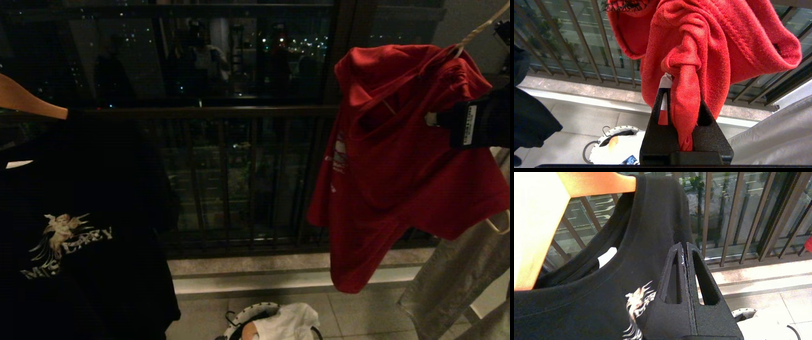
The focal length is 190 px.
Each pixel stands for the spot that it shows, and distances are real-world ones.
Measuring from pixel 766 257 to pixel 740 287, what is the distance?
0.26 m

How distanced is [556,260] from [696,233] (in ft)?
2.67

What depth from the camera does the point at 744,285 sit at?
3.911 feet

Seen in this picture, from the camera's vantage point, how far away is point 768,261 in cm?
120.0

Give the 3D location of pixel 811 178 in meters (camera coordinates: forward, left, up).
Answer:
(0.777, -0.636, 0.333)

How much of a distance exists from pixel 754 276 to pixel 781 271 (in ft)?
0.62

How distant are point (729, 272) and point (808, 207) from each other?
1.826 ft

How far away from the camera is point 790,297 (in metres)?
1.38

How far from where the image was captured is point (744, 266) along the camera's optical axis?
1213mm

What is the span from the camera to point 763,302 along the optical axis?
4.477 feet

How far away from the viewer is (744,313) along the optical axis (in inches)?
39.84

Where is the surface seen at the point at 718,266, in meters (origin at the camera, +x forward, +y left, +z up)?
(1.199, -0.360, -0.070)

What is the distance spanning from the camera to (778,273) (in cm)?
119.0

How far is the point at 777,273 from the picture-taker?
1.19 meters

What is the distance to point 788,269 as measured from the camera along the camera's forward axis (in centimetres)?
119.9

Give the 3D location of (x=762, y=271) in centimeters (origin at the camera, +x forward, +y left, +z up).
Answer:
(120.7, -65.6, -10.5)
